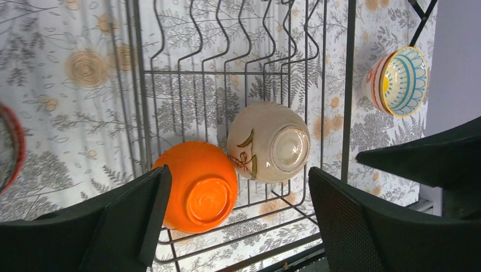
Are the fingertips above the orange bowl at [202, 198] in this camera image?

yes

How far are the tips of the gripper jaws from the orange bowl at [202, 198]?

12.8 centimeters

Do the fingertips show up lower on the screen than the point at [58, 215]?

no

